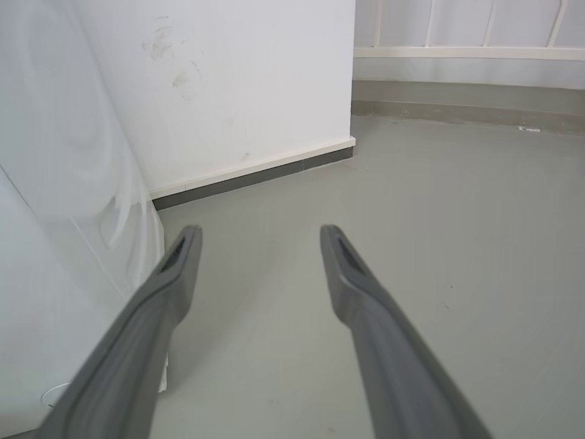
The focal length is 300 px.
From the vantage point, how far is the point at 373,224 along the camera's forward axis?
2.698 feet

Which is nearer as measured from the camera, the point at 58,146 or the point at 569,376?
the point at 58,146

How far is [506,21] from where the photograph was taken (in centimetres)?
120.3

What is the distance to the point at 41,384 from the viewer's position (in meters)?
0.371

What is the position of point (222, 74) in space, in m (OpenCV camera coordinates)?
(-0.189, -0.387, 0.779)

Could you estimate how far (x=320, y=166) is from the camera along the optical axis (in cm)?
106.0

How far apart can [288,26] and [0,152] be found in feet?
2.445

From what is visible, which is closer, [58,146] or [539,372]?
[58,146]

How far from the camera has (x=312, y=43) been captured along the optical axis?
0.815 meters

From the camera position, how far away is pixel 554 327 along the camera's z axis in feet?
1.894

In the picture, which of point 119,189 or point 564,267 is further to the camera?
point 564,267

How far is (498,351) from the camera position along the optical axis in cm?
55.3

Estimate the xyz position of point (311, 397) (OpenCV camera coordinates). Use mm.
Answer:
(29, 293, 504)

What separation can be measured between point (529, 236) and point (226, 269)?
718 mm

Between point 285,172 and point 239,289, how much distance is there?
477 mm

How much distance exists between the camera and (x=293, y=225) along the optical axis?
2.747ft

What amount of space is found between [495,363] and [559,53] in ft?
4.151

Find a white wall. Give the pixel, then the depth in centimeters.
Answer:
[233,80], 79.6 centimeters
